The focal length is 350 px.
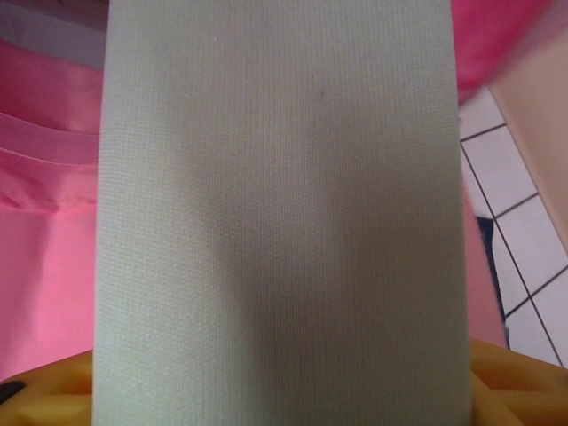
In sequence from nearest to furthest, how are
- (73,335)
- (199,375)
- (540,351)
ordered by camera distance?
1. (199,375)
2. (73,335)
3. (540,351)

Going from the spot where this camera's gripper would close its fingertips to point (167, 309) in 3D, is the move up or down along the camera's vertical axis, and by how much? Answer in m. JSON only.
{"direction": "up", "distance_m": 0.020}

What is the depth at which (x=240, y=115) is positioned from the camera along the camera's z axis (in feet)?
0.191

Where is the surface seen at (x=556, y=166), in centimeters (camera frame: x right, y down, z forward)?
(35.2, -6.5, 44.7)

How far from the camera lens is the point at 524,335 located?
1.274 feet

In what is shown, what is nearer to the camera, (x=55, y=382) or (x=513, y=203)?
(x=55, y=382)

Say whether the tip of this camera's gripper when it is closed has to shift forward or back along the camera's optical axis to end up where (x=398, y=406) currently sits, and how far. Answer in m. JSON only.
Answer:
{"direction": "back", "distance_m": 0.039}

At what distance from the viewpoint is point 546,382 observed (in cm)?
6.1

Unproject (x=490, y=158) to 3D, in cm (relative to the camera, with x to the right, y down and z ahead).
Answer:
(25.6, -7.2, 43.1)

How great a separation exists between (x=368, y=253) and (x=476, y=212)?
15.85 inches

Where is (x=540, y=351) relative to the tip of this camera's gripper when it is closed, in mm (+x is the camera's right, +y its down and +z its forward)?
(289, 118, 300)

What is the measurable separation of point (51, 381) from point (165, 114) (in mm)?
54

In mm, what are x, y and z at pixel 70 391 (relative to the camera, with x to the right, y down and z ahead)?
(-39, 32, 64)

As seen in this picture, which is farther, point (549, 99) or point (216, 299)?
point (549, 99)

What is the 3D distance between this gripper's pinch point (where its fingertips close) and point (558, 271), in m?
0.486

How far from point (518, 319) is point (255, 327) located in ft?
1.446

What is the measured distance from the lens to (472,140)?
0.425 metres

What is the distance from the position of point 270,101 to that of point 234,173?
0.044 feet

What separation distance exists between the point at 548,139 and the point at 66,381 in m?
0.554

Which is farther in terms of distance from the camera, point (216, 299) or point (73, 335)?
point (73, 335)

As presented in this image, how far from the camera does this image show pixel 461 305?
0.056m

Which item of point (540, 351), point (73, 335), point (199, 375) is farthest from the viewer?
point (540, 351)

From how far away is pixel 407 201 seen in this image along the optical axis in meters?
0.058

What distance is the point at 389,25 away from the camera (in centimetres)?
6.0

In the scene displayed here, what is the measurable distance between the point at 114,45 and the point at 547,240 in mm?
528

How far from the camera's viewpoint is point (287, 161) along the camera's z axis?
58mm

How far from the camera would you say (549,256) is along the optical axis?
43.5 cm
